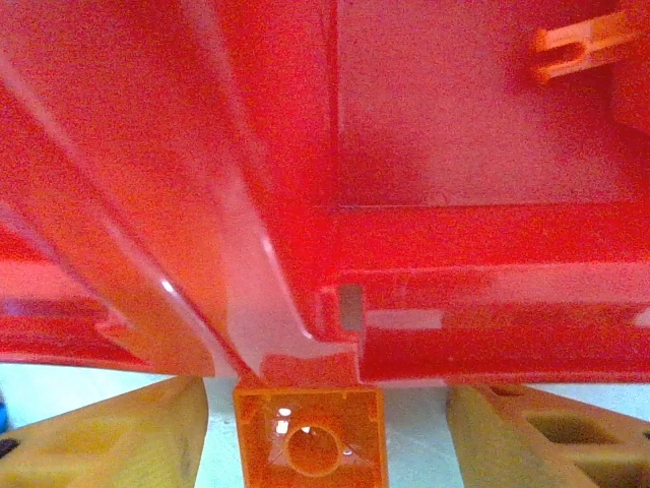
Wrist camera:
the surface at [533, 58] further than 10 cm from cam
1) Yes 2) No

2) No

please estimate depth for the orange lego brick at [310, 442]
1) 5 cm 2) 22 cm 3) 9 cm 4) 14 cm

3) 9 cm

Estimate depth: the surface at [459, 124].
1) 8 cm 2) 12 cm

1) 8 cm

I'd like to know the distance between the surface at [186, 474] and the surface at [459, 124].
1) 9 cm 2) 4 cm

1) 9 cm

